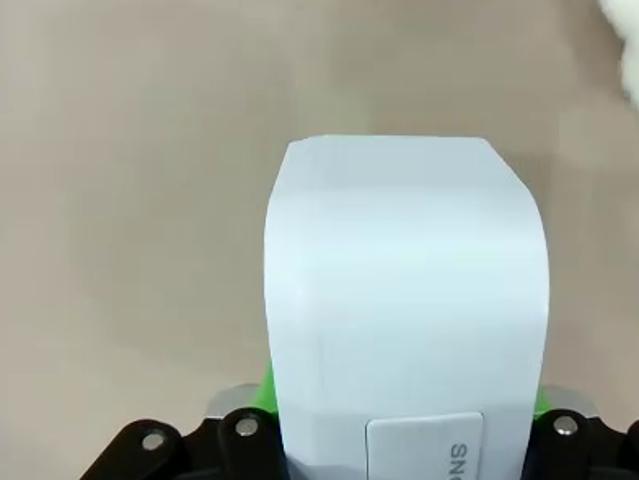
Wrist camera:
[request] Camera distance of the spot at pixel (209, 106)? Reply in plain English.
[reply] In camera coordinates, the spot at pixel (209, 106) has a depth of 8.3 in.
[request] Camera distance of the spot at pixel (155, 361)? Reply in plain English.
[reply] In camera coordinates, the spot at pixel (155, 361) has a depth of 9.6 in.
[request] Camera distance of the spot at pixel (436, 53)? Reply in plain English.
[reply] In camera coordinates, the spot at pixel (436, 53) has a depth of 7.6 in.
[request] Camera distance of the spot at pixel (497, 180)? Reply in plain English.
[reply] In camera coordinates, the spot at pixel (497, 180) has a depth of 4.0 in.
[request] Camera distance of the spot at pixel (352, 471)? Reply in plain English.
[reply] In camera coordinates, the spot at pixel (352, 471) has a depth of 4.0 in.
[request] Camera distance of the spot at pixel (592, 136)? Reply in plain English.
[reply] In camera coordinates, the spot at pixel (592, 136) has a depth of 7.7 in.
